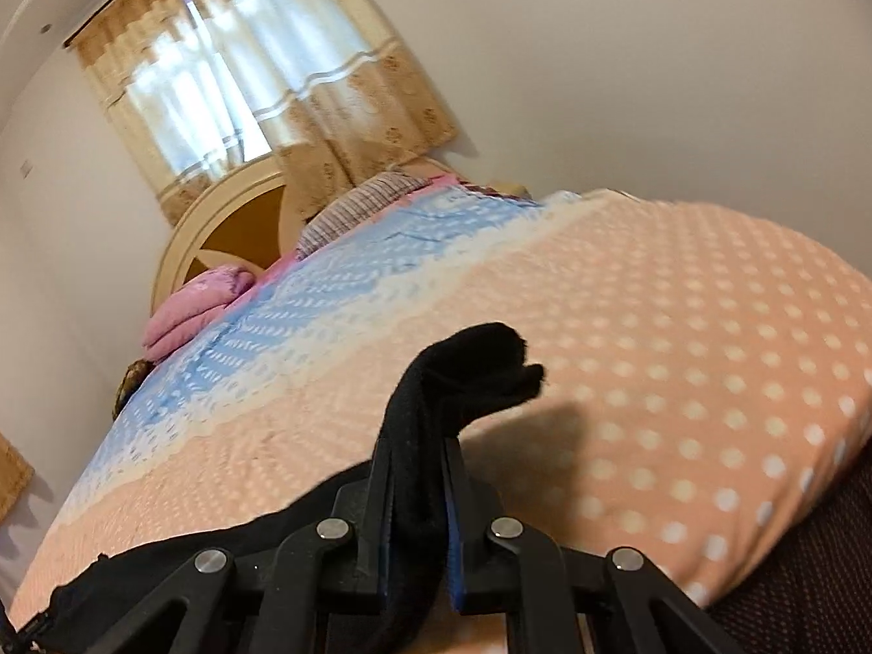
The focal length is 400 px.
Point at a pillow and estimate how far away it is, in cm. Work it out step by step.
Location: (381, 191)
Opposite edges: (298, 241), (409, 175)
Size in pixels = sqrt((409 - 298)^2 + (241 - 175)^2) = 129 px
Actual size: about 56.7 cm
Distance from the camera = focal length * actual size / size in pixels = 400 * 56.7 / 129 = 175.8 cm
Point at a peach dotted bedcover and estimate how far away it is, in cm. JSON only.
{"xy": [719, 360], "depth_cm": 15.6}
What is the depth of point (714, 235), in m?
0.23
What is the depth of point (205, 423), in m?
0.64
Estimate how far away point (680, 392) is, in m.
0.16
